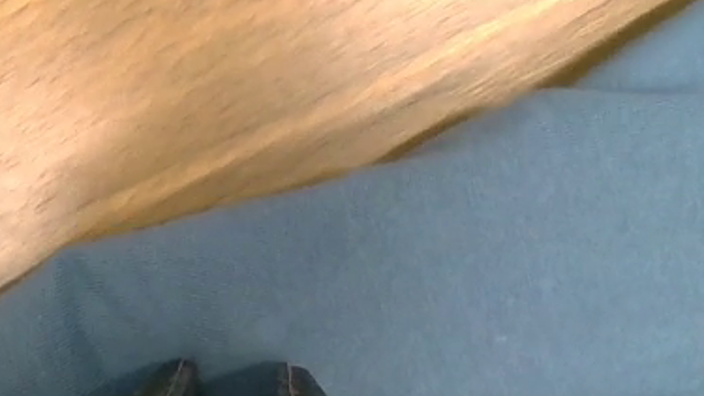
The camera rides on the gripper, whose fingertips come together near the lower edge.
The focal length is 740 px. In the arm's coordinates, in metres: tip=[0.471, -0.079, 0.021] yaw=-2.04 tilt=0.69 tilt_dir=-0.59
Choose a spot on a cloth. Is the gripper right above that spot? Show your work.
Cloth: pixel (560, 271)
Going straight down, the gripper lands at: (233, 374)
Error right in the picture ≈ 0.068 m
Error up in the picture ≈ 0.020 m
Picture right, in the arm's axes = (cos(yaw), sin(yaw)) = (cos(-2.04), sin(-2.04)) = (-0.452, -0.892)
Picture up, in the arm's axes = (-sin(yaw), cos(yaw)) = (0.892, -0.452)
Move = error right * picture right + error up * picture up = 0.068 * (-0.452, -0.892) + 0.020 * (0.892, -0.452) = (-0.013, -0.070) m
Goal = tip + move = (0.471, -0.079) + (-0.013, -0.070) = (0.458, -0.149) m
Length of the move = sqrt((-0.013)^2 + (-0.070)^2) = 0.071 m
Lined up (within 0.02 m)? 0.071 >= 0.02, so no
